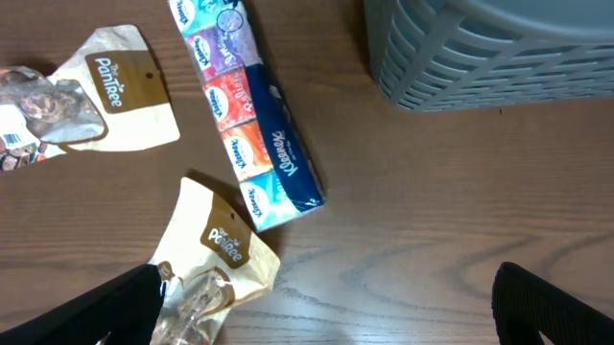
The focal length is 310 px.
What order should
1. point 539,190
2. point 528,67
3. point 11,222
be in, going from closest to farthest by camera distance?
point 528,67
point 539,190
point 11,222

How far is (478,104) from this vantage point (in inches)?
13.04

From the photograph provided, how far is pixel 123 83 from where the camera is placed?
347 mm

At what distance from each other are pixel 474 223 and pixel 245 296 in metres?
0.265

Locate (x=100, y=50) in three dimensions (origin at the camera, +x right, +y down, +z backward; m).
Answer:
(-0.231, -0.136, -0.342)

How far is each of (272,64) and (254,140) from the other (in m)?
0.120

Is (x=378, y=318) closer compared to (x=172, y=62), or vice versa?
(x=378, y=318)

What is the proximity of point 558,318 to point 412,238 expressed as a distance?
0.989 ft

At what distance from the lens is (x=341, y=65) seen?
0.370m

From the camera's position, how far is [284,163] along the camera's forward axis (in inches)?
11.93

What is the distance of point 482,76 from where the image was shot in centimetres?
18.7

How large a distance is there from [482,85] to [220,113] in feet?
0.750

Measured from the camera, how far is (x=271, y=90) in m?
0.318

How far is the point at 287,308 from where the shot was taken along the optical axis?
1.170 feet

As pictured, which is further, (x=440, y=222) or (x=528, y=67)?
(x=440, y=222)

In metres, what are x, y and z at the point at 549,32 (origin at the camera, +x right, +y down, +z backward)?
(0.086, -0.051, -0.111)

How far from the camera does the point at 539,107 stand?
35.4 cm
